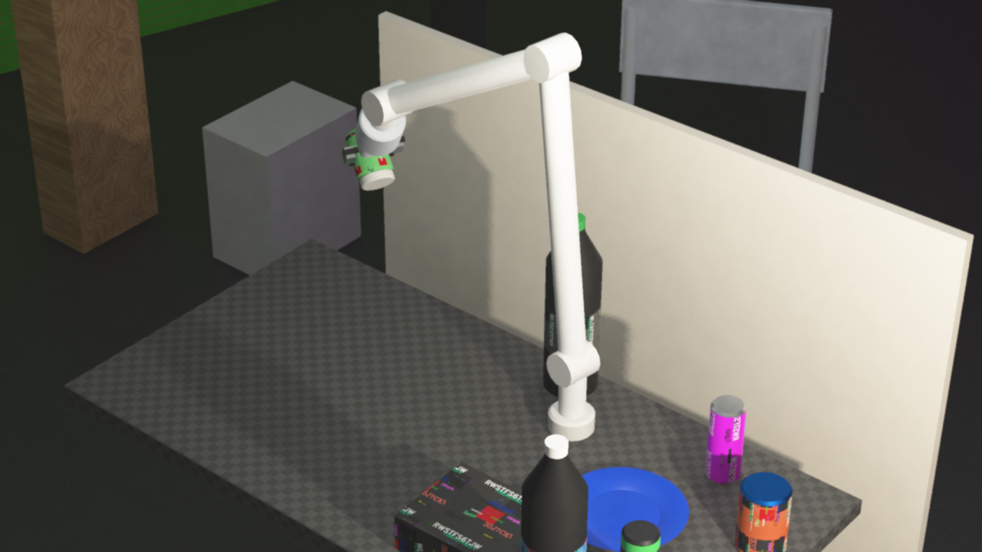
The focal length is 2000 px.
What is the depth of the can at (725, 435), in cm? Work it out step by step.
Real size ≈ 14.1 cm
Opposite edges: (722, 484), (729, 394)
Size in the image = √((729 - 722)² + (484 - 394)²) = 90 px
Depth = focal length × real size / size in the image = 2000 × 14.1 / 90 = 313.3 cm
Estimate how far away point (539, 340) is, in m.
3.60
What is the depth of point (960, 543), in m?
3.93
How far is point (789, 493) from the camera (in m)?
2.81
